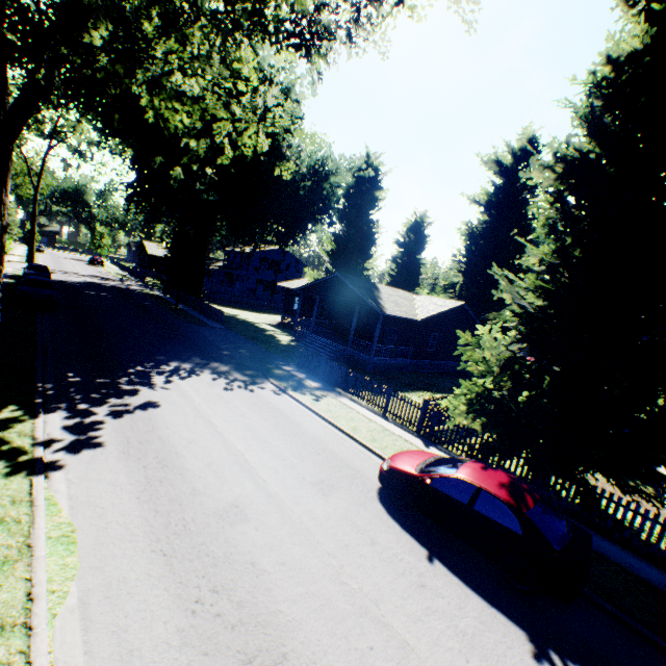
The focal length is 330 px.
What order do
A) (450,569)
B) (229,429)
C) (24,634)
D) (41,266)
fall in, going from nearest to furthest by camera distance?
1. (24,634)
2. (450,569)
3. (229,429)
4. (41,266)

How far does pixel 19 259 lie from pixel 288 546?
5796 cm

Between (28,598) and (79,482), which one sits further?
(79,482)

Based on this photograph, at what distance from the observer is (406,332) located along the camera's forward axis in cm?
2819

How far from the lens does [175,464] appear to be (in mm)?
8562

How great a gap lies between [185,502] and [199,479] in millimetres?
877

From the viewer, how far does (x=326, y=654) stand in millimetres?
4910

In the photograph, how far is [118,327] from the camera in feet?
69.3

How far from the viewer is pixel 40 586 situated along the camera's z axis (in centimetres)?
486

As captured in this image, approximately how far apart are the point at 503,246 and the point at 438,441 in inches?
1085

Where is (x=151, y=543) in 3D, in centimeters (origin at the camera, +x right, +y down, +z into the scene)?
(-333, 387, 611)

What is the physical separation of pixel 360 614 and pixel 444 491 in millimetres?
3459

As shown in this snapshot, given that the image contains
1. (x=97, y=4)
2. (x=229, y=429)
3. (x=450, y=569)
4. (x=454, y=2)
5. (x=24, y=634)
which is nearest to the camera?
(x=24, y=634)

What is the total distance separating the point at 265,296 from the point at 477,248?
33.4 meters

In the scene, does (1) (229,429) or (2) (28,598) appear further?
(1) (229,429)

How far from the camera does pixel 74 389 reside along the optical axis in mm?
11453

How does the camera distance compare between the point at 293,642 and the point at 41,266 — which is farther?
the point at 41,266

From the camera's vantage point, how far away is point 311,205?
37.9m

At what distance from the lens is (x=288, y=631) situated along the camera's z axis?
5.11 metres

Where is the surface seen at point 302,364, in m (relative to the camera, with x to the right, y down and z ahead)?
(-1.93, 2.00, 20.98)

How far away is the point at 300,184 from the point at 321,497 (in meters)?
33.3

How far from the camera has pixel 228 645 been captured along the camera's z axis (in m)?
4.74

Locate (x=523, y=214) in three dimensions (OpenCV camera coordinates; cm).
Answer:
(1912, -1183, 3334)
